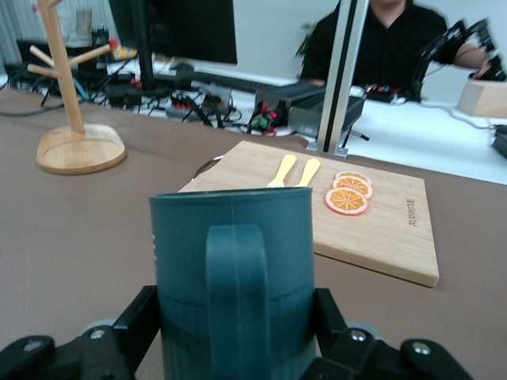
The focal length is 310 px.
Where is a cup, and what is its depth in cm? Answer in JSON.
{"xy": [233, 248], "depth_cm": 10.3}
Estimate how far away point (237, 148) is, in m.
0.56
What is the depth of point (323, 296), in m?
0.14
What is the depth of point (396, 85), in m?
1.35
